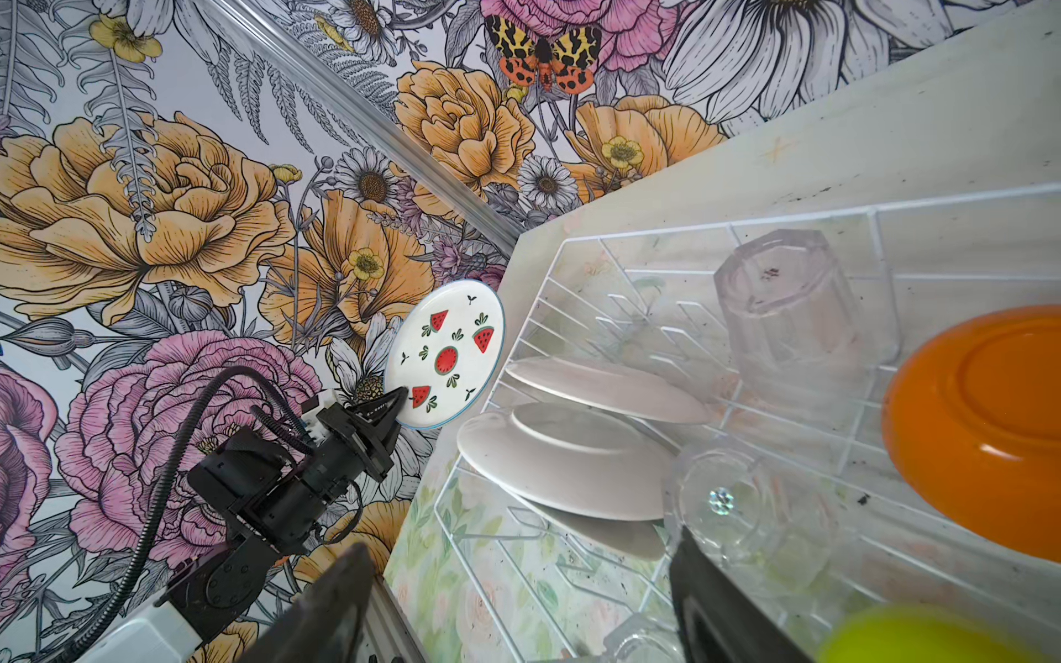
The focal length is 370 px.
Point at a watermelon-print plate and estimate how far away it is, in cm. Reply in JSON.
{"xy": [451, 335], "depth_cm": 52.6}
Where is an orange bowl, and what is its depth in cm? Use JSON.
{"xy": [952, 424], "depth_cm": 17.5}
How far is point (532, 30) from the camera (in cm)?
47.1
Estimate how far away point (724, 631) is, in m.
0.068
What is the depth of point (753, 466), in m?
0.195
